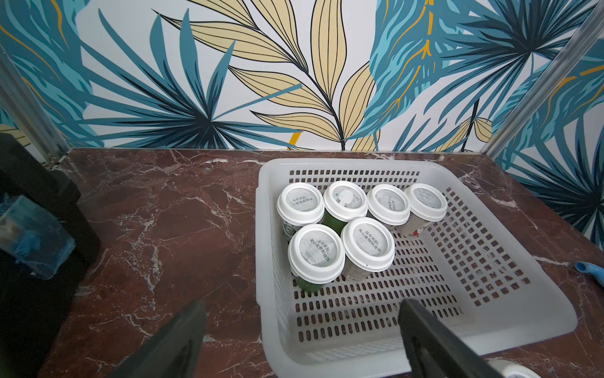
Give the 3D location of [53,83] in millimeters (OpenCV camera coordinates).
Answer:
(-458, -180, 390)

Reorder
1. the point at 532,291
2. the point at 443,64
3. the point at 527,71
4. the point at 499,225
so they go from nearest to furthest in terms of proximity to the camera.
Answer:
the point at 532,291, the point at 499,225, the point at 443,64, the point at 527,71

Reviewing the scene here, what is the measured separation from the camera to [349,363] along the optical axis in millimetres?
174

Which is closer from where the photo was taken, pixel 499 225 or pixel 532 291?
pixel 532 291

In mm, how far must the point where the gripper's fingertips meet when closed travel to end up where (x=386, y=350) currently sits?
159

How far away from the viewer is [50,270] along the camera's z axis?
0.213 metres

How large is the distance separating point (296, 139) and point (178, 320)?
51.6cm

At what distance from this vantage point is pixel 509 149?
686 mm

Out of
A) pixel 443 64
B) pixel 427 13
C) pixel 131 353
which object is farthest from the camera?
pixel 443 64

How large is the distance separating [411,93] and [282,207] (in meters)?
0.472

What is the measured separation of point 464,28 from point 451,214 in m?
0.405

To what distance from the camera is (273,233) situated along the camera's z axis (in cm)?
27.1

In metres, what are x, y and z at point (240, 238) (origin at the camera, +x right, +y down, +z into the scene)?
(-0.102, 0.079, 0.354)

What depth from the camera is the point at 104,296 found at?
0.886 feet

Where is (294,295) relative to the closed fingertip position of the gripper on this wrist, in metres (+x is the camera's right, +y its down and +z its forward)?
(-0.010, 0.093, 0.207)

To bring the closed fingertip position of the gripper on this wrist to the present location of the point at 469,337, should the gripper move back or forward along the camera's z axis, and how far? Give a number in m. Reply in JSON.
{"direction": "forward", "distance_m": 0.108}

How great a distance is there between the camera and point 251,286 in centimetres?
30.4

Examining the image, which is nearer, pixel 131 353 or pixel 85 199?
pixel 131 353

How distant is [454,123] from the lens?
638 millimetres

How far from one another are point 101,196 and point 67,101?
20.6 centimetres

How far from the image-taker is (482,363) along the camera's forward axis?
60 millimetres

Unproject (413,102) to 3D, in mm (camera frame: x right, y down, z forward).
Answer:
(300, -213, 566)

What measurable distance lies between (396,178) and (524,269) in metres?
0.202

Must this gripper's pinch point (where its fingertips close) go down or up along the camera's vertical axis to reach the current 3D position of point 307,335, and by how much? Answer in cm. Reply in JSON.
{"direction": "down", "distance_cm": 12.6}

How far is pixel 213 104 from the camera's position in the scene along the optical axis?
0.468 metres

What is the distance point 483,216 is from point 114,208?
600mm

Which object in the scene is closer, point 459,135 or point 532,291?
point 532,291
